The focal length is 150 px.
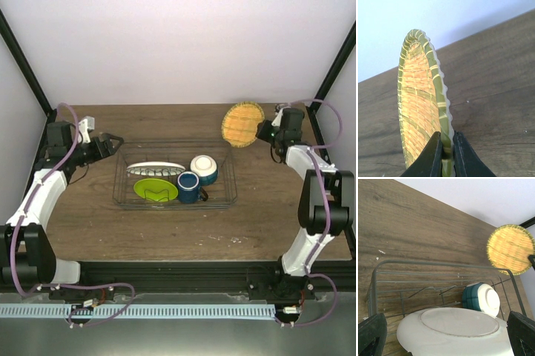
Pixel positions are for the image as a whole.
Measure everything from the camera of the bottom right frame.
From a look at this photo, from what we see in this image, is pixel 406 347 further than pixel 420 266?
No

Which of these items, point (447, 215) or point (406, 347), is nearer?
point (406, 347)

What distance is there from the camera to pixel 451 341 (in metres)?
0.175

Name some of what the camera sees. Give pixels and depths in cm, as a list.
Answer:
- white plate (459, 330): 20.2 cm
- bowl (481, 298): 36.4 cm

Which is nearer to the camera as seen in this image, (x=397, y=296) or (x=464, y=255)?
(x=397, y=296)

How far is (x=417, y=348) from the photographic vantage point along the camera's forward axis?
0.168 meters

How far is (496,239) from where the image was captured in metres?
0.511

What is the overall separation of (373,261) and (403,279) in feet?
0.236

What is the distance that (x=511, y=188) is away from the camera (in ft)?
1.806

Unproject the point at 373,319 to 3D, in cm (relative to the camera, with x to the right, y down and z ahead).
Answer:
(-4.1, 3.0, 8.0)

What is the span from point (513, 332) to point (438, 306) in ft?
0.939

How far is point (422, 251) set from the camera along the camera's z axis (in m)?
0.390

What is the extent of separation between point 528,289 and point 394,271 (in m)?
0.761

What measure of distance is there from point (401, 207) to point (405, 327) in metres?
0.320

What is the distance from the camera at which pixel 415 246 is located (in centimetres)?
38.0

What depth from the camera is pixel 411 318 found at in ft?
0.788

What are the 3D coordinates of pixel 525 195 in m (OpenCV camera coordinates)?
(0.331, -0.302, 0.602)

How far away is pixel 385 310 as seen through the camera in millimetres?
275
